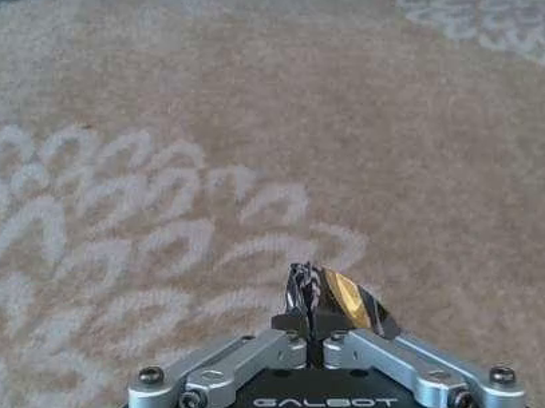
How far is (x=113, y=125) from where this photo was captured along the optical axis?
1.386 ft

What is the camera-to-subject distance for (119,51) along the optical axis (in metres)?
0.517

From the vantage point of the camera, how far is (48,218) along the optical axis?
339mm

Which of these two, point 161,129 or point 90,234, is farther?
point 161,129

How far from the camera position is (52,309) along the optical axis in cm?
28.7

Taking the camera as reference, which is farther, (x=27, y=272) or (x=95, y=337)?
(x=27, y=272)

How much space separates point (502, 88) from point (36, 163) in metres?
0.428

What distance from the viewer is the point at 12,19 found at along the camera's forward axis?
1.827 feet

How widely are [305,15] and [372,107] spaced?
0.206 m

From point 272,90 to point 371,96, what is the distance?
0.300ft

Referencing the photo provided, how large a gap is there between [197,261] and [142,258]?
0.109 ft

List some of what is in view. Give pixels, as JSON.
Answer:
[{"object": "dark shiny wrapper", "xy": [331, 300]}]

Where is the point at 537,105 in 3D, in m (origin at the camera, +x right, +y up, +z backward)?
(0.253, 0.095, -0.493)

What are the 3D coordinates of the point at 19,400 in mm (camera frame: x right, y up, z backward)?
(-120, -93, -248)

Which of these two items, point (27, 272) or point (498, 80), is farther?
point (498, 80)

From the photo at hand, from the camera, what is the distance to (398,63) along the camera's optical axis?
1.762 ft

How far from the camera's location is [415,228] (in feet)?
1.164

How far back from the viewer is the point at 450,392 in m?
0.123
